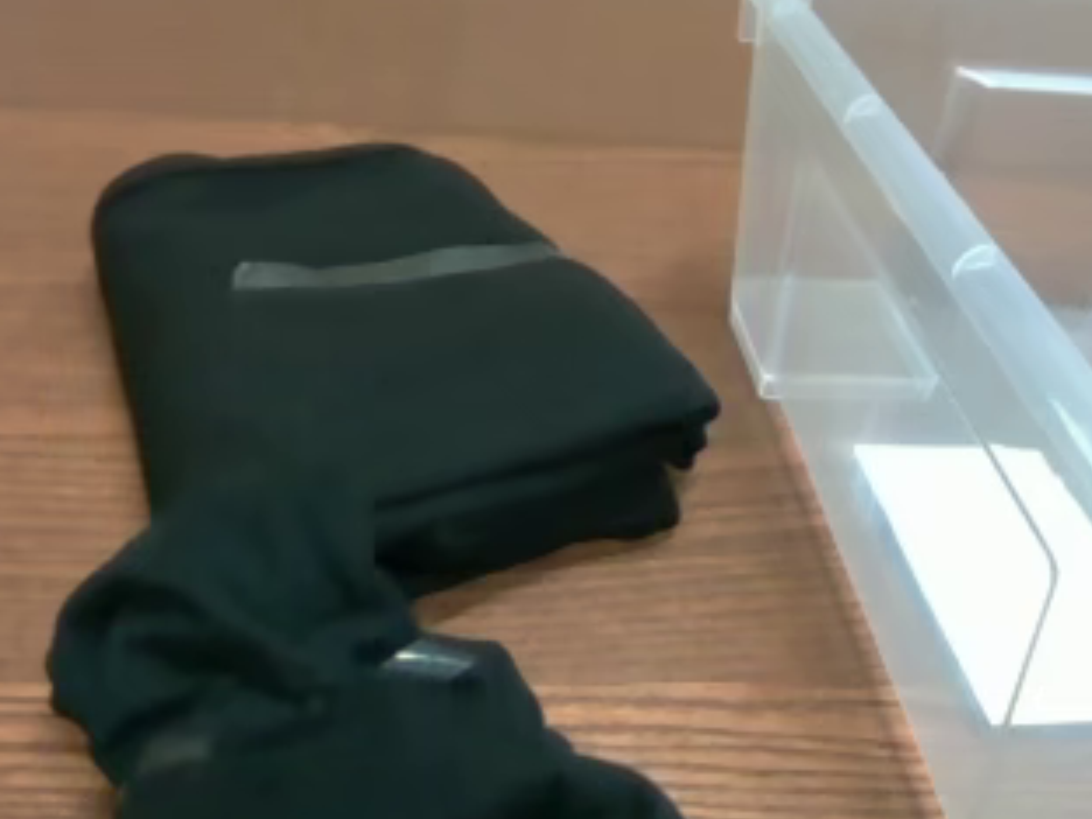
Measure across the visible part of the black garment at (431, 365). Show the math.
Physical span ≈ 17.0 cm
Edge pixels: (127, 383), (676, 352)
Span in pixels = √((676 − 127)² + (383 − 352)²) = 550 px
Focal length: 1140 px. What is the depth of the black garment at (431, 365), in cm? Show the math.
Distance = focal length × physical span / span in pixels = 1140 × 17.0 / 550 = 35.2 cm
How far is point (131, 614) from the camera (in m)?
0.26
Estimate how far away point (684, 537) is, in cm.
36.2
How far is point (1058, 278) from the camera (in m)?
0.49
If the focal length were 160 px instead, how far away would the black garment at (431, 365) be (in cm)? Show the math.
Distance = focal length × physical span / span in pixels = 160 × 17.0 / 550 = 4.9 cm
